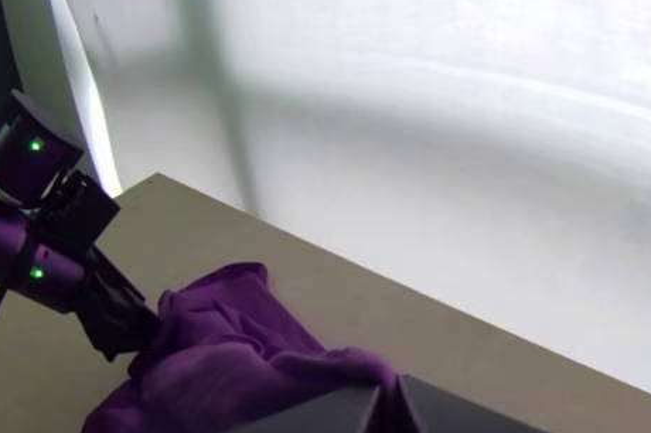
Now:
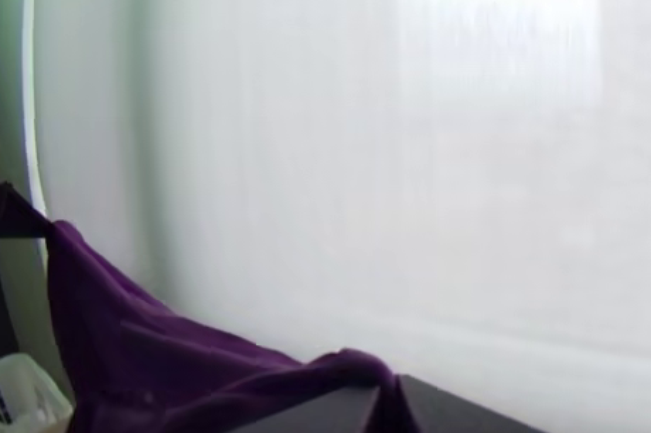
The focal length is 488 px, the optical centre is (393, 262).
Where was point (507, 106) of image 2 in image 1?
out of view
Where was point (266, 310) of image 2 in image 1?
[308, 58]
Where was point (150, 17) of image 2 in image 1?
out of view
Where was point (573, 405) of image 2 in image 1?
out of view
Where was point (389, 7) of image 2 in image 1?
out of view
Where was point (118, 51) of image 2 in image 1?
out of view
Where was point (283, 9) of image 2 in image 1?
out of view
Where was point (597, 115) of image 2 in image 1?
out of view
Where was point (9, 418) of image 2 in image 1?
hidden
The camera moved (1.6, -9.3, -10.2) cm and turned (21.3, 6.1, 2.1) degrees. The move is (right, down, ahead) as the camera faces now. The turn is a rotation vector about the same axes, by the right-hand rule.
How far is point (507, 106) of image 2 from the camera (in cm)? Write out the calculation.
Match in image 1: out of view, so can't triangulate
Depth by eye ≈ 42.5 cm
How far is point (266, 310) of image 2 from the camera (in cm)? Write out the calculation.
Match in image 1: (308, 58)
Lens distortion: too large to triangulate
Depth by eye ≈ 65.4 cm
